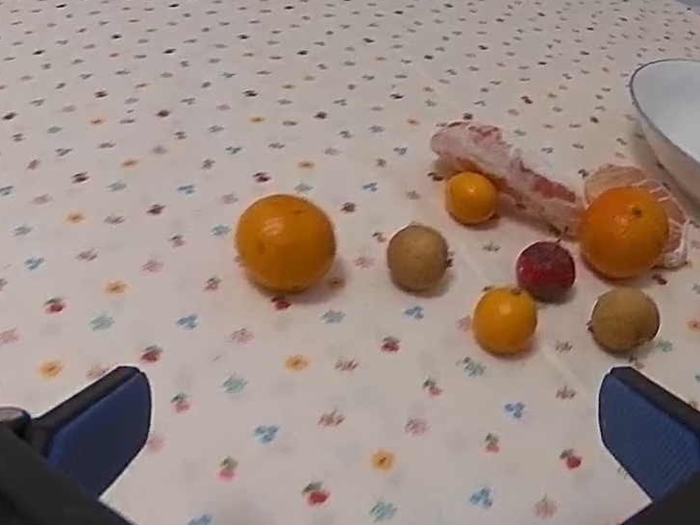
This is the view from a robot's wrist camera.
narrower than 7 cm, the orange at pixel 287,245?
Yes
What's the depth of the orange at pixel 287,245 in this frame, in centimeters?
26.5 cm
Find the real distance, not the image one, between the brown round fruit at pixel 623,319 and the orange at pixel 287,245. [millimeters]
134 mm
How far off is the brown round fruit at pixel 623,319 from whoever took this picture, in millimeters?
269 mm
